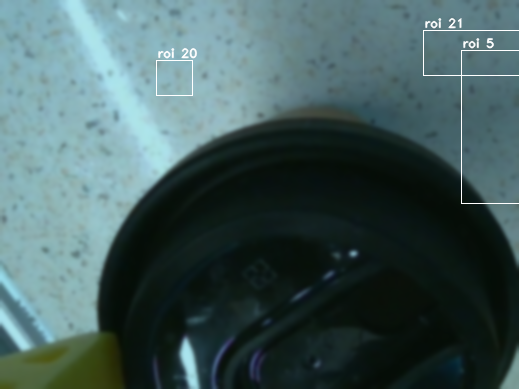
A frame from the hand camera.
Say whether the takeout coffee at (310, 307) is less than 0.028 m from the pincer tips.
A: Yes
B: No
A
